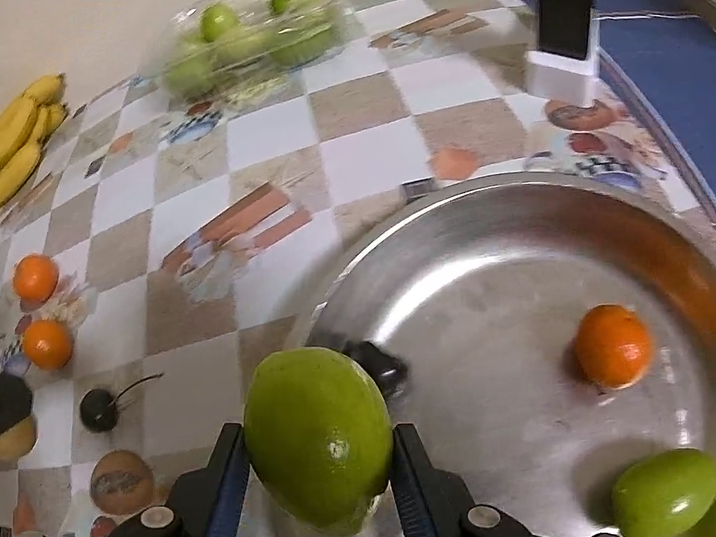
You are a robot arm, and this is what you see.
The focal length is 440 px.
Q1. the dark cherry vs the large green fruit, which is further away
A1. The dark cherry.

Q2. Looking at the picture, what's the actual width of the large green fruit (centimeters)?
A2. About 3.8 centimetres across.

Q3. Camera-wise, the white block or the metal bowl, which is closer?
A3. Pretty sure it's the metal bowl.

